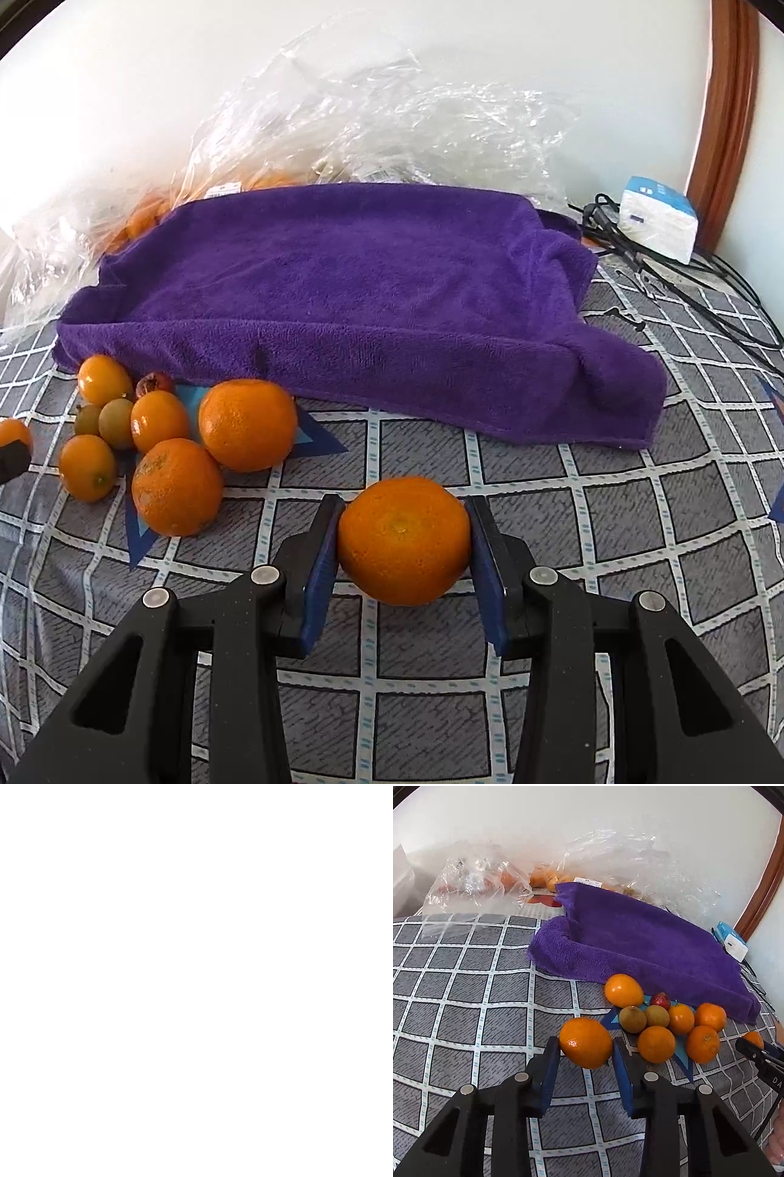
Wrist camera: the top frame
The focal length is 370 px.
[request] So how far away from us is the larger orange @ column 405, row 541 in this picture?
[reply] Roughly 0.089 meters.
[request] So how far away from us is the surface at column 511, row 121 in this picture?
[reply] Roughly 0.281 meters.
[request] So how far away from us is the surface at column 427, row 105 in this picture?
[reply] Roughly 0.297 meters.
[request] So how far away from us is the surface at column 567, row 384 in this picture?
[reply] Roughly 0.144 meters.
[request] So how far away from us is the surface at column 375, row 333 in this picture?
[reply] Roughly 0.151 meters.
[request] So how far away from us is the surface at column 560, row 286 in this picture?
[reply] Roughly 0.179 meters.
